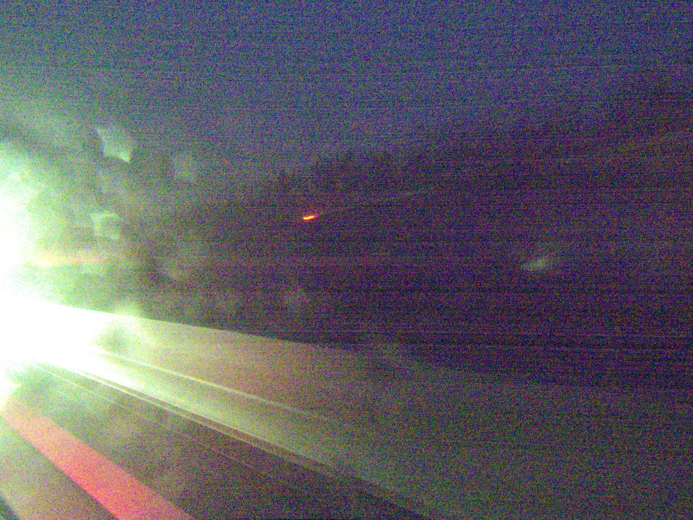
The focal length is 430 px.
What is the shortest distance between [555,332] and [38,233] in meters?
52.5

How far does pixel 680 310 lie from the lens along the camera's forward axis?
3041mm

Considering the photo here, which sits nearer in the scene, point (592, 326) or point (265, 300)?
point (592, 326)

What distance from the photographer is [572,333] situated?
9.58 ft

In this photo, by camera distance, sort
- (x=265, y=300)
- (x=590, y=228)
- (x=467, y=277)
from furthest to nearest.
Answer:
(x=590, y=228) → (x=265, y=300) → (x=467, y=277)

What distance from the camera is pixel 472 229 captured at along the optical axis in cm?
2802

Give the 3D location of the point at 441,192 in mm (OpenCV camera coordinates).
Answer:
(8019, -5637, 37636)

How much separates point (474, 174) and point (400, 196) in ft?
36.9

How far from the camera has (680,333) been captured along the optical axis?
8.78ft

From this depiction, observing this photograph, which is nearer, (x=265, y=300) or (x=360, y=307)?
(x=360, y=307)

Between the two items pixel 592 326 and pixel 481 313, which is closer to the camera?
pixel 592 326

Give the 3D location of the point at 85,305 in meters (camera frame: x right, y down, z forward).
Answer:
(-4.32, 0.73, 6.85)

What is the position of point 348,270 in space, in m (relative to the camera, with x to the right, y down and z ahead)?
(0.01, 0.12, 5.05)

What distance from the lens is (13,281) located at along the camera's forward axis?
11.1m

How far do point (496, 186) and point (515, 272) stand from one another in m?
29.2

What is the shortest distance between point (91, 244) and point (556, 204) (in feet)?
125

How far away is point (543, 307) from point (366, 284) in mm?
1837

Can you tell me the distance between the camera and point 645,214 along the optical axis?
22704 millimetres

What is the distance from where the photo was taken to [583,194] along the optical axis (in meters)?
26.2

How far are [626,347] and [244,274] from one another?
4.59 m

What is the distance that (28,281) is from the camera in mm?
10398

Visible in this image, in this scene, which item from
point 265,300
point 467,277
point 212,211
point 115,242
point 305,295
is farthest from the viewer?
point 212,211

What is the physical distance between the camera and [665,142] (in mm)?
26166
